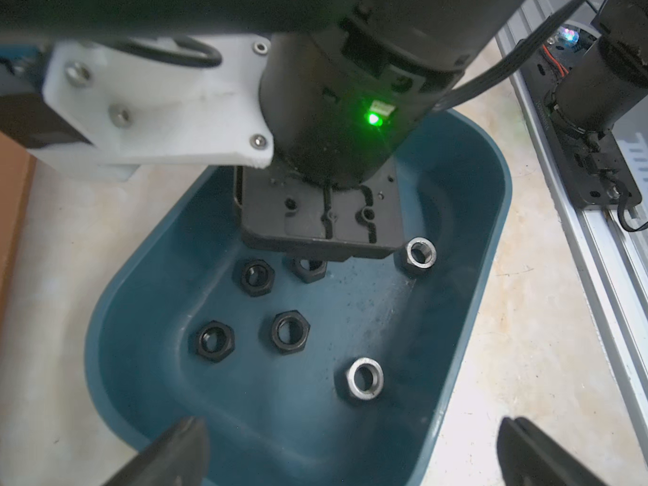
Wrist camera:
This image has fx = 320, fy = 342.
I'm aiming for the storage box at pixel (270,417): left or right from here? Compared with the jaws, the storage box at pixel (270,417) is off to the left.
The storage box at pixel (270,417) is how far from the camera? The storage box at pixel (270,417) is at a depth of 19.0 cm.
